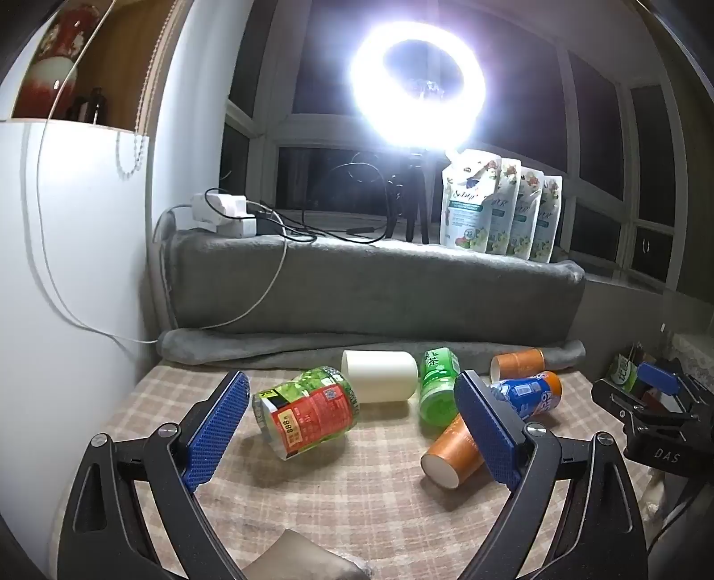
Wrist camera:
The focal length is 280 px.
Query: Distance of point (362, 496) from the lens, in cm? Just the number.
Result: 22.3
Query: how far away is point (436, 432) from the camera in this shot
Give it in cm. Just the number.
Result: 31.4
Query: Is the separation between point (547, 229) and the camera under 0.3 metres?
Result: No.
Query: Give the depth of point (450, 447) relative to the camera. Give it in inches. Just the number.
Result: 9.0
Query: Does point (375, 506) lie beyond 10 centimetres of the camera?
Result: Yes.
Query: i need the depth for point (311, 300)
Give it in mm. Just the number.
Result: 436
